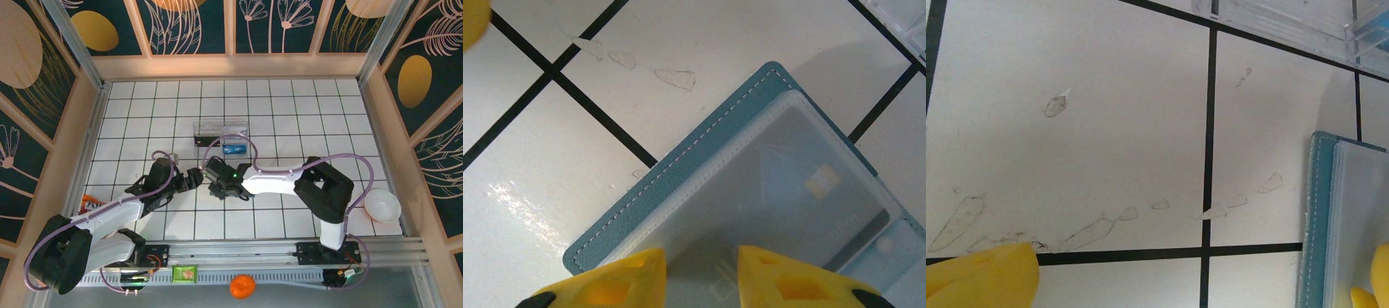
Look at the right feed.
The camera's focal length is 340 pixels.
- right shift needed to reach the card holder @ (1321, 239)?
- yep
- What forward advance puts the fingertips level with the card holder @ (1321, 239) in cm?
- 5.5 cm
